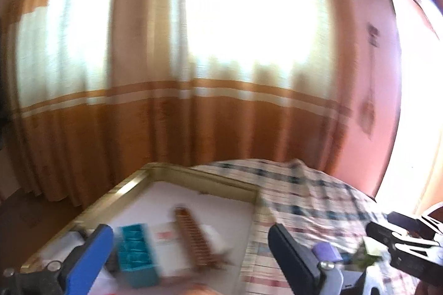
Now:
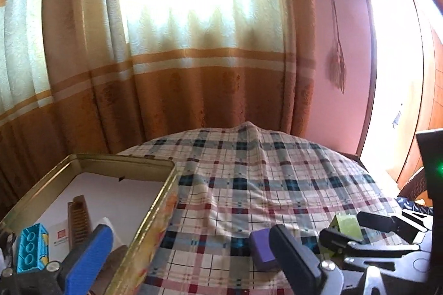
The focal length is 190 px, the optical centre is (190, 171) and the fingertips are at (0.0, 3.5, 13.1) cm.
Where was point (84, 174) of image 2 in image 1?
[161, 182]
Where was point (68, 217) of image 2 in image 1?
[174, 221]
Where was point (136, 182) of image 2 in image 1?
[220, 198]
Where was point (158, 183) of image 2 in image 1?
[242, 202]
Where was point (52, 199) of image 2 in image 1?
[129, 201]
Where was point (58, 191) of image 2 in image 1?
[134, 194]
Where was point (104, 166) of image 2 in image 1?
[188, 179]
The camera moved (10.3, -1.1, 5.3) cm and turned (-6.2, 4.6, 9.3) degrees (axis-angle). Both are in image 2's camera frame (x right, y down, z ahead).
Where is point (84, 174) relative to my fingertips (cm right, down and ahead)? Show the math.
In image 1: (161, 182)
Lens distortion: too large to triangulate
Depth ≈ 28.8 cm
Right of the camera ≈ -17.9 cm
Down from the camera ≈ 0.4 cm
From the fingertips = (right, down, depth) - fingertips = (-17.9, 0.4, 28.8) - (0.0, 3.5, 13.1) = (-17.9, -3.1, 15.7) cm
Is that point where the fingertips would close? no
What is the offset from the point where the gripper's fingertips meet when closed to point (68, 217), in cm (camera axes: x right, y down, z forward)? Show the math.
In image 1: (174, 221)
Lens distortion: too large to triangulate
Depth ≈ 16.5 cm
Right of the camera ≈ -12.7 cm
Down from the camera ≈ 4.7 cm
From the fingertips = (right, down, depth) - fingertips = (-12.7, 4.7, 16.5) - (0.0, 3.5, 13.1) = (-12.7, 1.2, 3.4) cm
Is that point where the fingertips would close? no
